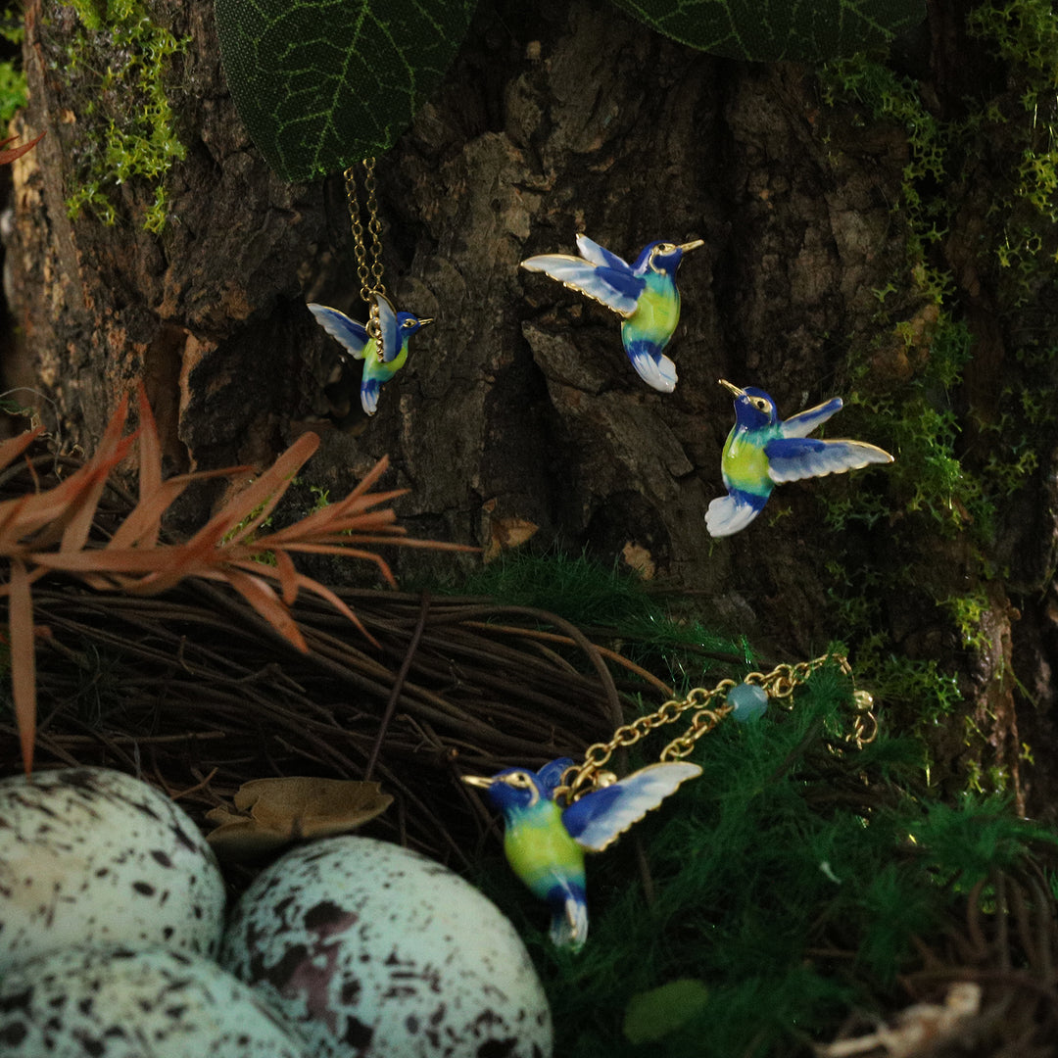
What's the depth to the dark green leaf located at x=663, y=1009?
Options: 120 millimetres | 175 millimetres
-> 175 millimetres
What's the depth to the dried leaf located at x=23, y=660?
Options: 487 millimetres | 167 millimetres | 285 millimetres
-> 167 millimetres
What's the depth to the enamel hummingbird pendant located at x=569, y=830?
Options: 120 millimetres | 312 millimetres | 194 millimetres
-> 194 millimetres
What's the depth to the spot at pixel x=330, y=385?
Options: 437 millimetres | 274 millimetres
-> 274 millimetres
